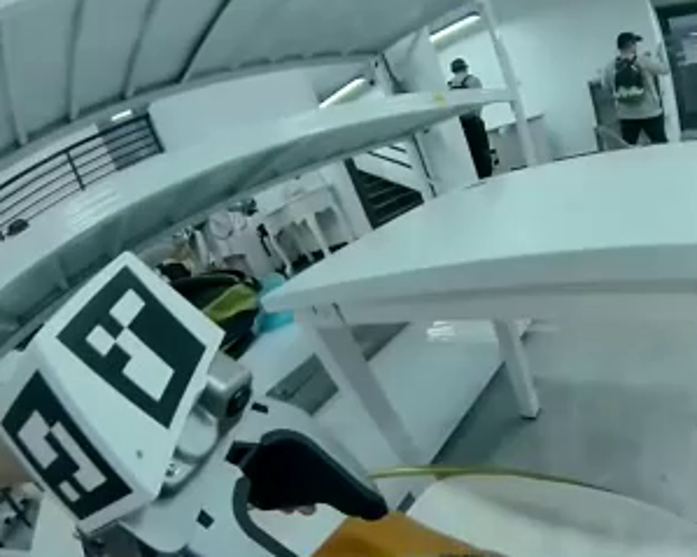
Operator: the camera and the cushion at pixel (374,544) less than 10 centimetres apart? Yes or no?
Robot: no
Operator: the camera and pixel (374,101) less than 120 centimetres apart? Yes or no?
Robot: yes
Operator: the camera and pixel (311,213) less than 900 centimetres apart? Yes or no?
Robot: yes
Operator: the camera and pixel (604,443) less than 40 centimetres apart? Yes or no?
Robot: no
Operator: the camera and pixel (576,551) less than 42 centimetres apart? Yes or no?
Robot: yes
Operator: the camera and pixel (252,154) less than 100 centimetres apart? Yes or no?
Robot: yes
